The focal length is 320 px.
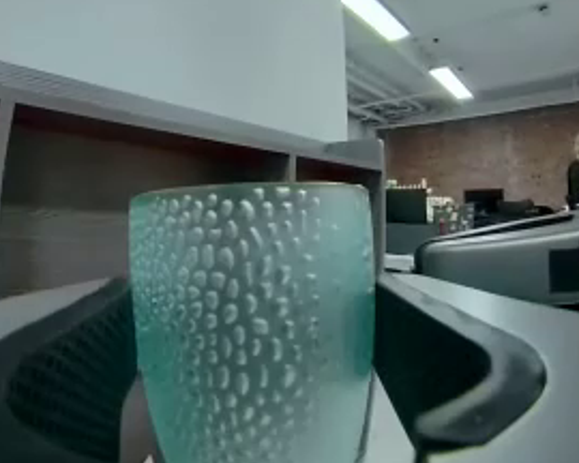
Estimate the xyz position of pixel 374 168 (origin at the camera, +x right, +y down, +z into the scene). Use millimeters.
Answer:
(149, -105, 559)

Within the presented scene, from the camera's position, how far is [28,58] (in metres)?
0.255

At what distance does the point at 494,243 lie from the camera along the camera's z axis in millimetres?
144

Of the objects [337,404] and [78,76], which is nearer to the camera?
[337,404]

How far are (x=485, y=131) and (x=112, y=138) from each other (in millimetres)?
5640

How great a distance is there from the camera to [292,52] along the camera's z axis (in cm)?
57.2

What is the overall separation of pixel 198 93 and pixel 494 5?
3192 millimetres

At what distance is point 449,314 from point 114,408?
0.110 m

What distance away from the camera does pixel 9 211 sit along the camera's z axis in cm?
27.5

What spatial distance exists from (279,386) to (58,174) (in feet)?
1.129

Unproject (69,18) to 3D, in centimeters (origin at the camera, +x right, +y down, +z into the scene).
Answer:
(-26.5, -23.8, 27.5)

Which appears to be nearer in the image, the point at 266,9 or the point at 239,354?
the point at 239,354

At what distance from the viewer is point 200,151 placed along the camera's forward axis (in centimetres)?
39.0

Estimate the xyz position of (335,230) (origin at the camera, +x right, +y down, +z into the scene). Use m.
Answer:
(0.013, 0.000, 0.095)

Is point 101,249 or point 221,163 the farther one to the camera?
point 221,163

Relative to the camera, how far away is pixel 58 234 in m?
0.319

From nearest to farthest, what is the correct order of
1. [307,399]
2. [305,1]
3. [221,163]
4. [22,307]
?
[22,307]
[307,399]
[221,163]
[305,1]

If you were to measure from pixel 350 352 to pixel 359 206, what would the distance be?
0.045m

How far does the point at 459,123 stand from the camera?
191.25 inches

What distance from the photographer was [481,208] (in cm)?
407.0

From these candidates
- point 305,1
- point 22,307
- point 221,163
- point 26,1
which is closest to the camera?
point 22,307

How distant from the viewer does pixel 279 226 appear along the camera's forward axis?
0.284 feet
